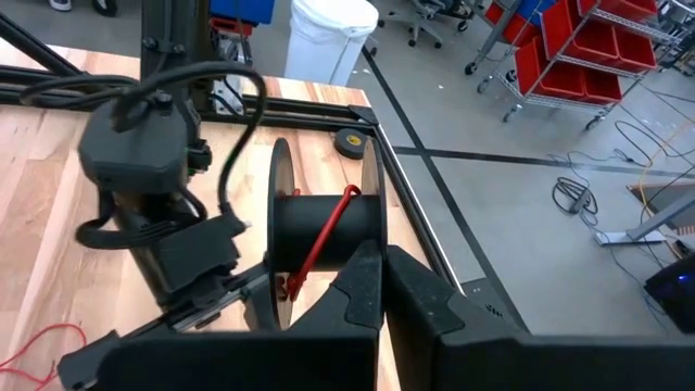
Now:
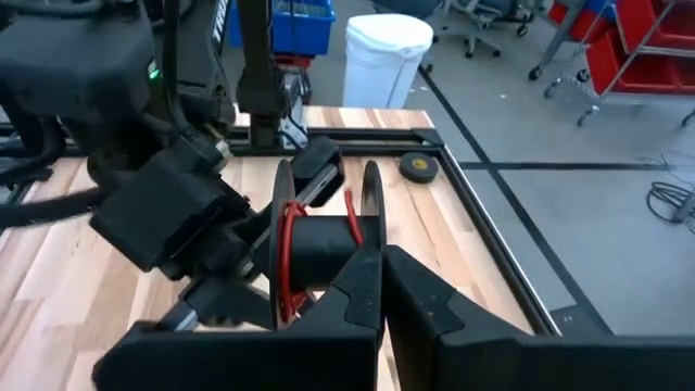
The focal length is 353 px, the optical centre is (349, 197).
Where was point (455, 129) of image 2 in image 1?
[393, 114]
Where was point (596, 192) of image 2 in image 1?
[513, 183]
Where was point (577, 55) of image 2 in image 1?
[507, 56]
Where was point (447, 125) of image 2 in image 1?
[386, 108]
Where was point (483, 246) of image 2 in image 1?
[407, 220]
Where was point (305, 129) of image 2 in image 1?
[241, 96]
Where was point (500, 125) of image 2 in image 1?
[435, 114]
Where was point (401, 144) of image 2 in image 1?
[337, 120]
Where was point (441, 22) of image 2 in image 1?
[388, 7]
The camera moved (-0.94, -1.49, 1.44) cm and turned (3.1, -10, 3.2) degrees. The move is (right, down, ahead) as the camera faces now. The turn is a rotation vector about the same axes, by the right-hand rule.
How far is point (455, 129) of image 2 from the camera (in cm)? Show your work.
Match in image 1: (393, 114)
Lens distortion: small
Corrected for the turn = (393, 114) rotated by (-3.1, 10, -3.2) degrees = (452, 127)
Disparity in x = 452 - 455 = -3 px, too small to triangulate
Depth by eye ≈ 235.2 cm
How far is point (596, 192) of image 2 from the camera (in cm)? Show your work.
Match in image 1: (513, 183)
Lens distortion: small
Corrected for the turn = (513, 183) rotated by (-3.1, 10, -3.2) degrees = (594, 190)
Disparity in x = 594 - 596 = -2 px, too small to triangulate
Depth by eye ≈ 210.0 cm
